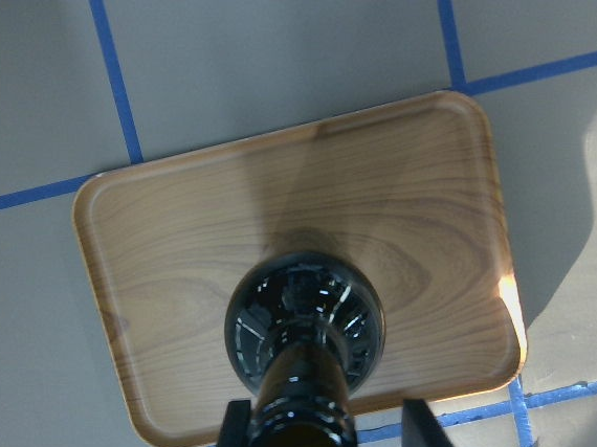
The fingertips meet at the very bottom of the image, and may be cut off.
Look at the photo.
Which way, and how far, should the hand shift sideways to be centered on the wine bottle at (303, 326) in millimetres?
7 mm to the left
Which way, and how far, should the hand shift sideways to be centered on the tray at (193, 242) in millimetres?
85 mm to the left
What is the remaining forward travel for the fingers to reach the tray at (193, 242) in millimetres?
214 mm
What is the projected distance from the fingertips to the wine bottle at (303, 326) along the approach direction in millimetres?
24 mm
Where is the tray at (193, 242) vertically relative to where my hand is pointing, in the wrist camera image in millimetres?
43 mm up
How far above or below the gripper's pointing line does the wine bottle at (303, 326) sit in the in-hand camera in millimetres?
28 mm up
